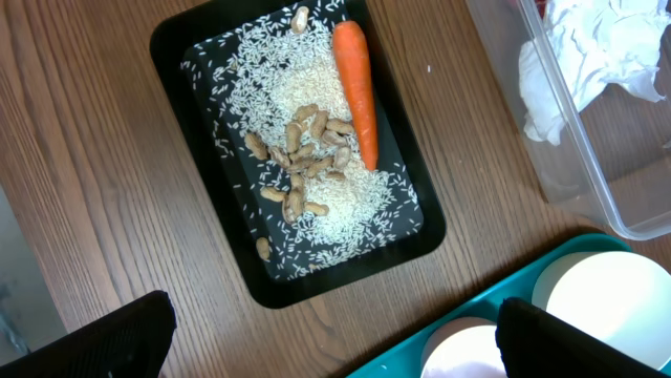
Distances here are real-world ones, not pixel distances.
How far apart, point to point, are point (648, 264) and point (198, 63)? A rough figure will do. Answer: About 44 centimetres.
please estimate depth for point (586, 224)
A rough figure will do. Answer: About 34 centimetres.
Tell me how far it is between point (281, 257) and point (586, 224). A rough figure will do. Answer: About 31 centimetres.
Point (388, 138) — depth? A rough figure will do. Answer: About 33 centimetres.
